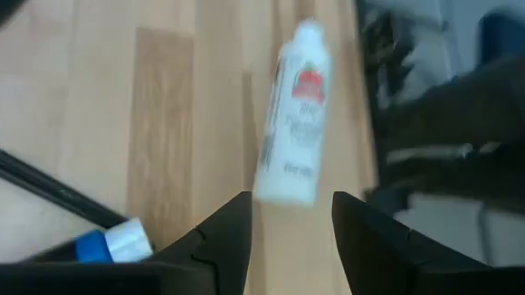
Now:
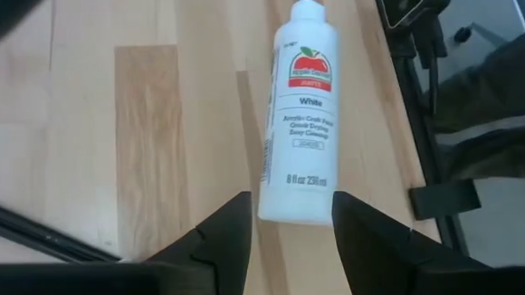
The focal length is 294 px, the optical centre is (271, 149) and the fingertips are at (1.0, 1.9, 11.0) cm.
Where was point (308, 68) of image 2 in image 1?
[307, 82]
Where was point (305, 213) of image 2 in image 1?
[295, 196]
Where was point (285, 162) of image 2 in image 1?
[284, 155]
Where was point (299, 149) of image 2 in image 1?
[295, 147]
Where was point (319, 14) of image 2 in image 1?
[319, 39]
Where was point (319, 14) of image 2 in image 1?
[318, 38]
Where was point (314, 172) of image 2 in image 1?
[305, 166]
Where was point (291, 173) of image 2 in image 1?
[287, 164]
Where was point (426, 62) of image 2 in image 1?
[392, 92]
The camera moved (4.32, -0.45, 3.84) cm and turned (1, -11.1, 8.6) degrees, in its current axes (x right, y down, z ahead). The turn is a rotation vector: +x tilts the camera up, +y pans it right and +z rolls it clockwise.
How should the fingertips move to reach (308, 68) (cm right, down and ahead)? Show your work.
Same point in image 1: (307, 82)
Lens distortion: small
Corrected for the turn = (307, 82) rotated by (-1, 11.1, -8.6) degrees = (356, 76)
Shift in x = 356 - 308 = 48 px
Pixels from centre = 356 - 271 = 85 px
Depth = (focal length · move right - pixels from centre · move ahead) / shift = (294 · 4.32 - 85 · 3.84) / 48 = (1270.08 - 326.4) / 48 = 943.68 / 48 = 19.7 cm
Right of the camera = (x - centre x) · depth / focal length = (308 - 271) · 19.7 / 294 = 2.5 cm
Down from the camera = (y - centre y) · depth / focal length = (68 - 149) · 19.7 / 294 = -5.4 cm
From the fingertips = (right, down, depth) - fingertips = (2.5, -5.4, 19.7) - (1.0, 1.9, 11.0) = (1.5, -7.3, 8.7) cm
Between the fingers? no
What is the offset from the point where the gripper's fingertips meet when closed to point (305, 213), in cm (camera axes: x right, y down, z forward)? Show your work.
Same point in image 1: (295, 196)
Lens distortion: small
Corrected for the turn = (295, 196) rotated by (-1, 11.1, -8.6) degrees = (362, 194)
Shift in x = 362 - 305 = 57 px
Pixels from centre = 362 - 271 = 91 px
Depth = (focal length · move right - pixels from centre · move ahead) / shift = (294 · 4.32 - 91 · 3.84) / 57 = (1270.08 - 349.44) / 57 = 920.64 / 57 = 16.2 cm
Right of the camera = (x - centre x) · depth / focal length = (305 - 271) · 16.2 / 294 = 1.9 cm
Down from the camera = (y - centre y) · depth / focal length = (213 - 149) · 16.2 / 294 = 3.5 cm
From the fingertips = (right, down, depth) - fingertips = (1.9, 3.5, 16.2) - (1.0, 1.9, 11.0) = (0.9, 1.6, 5.2) cm
Between the fingers? no
